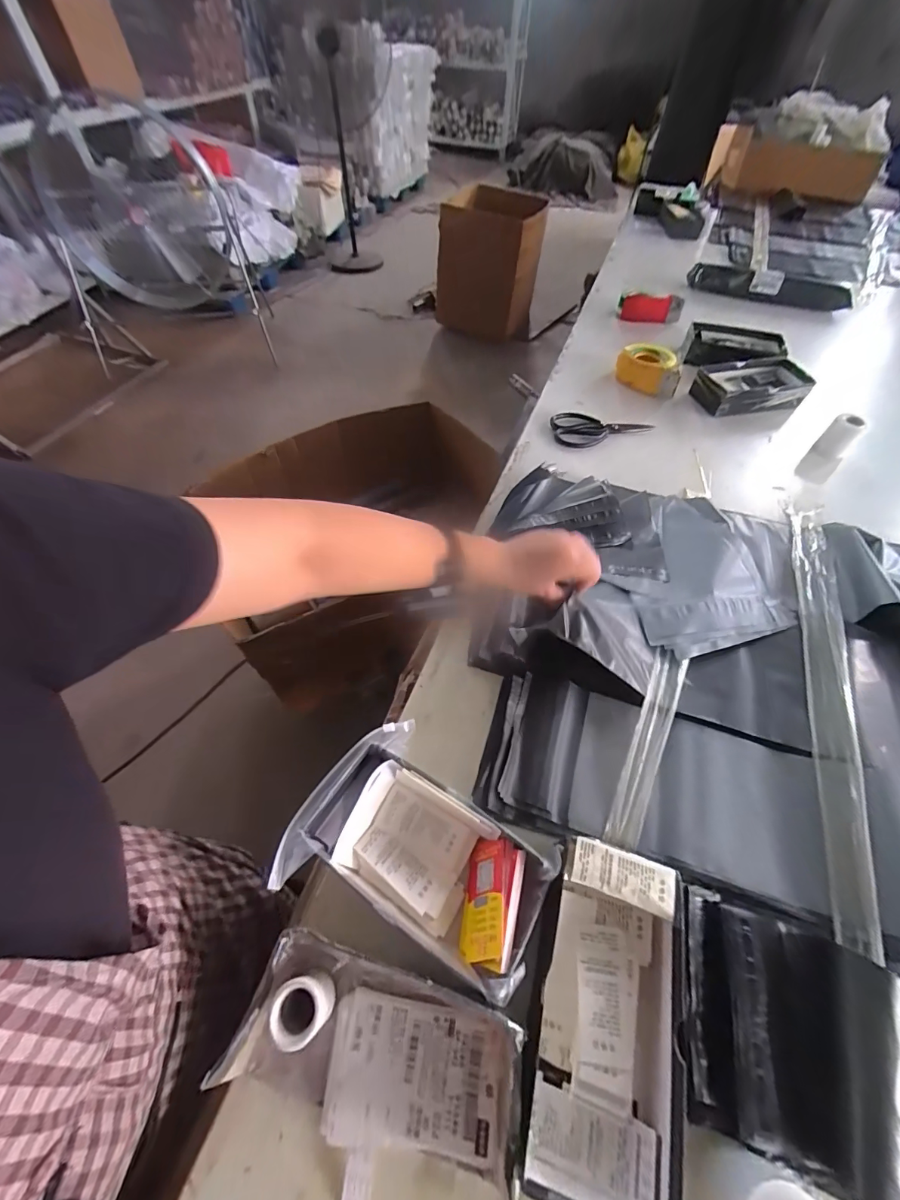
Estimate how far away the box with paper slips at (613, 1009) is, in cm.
35.2
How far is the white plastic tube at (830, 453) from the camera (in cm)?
82.1
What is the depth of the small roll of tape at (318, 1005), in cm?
35.0
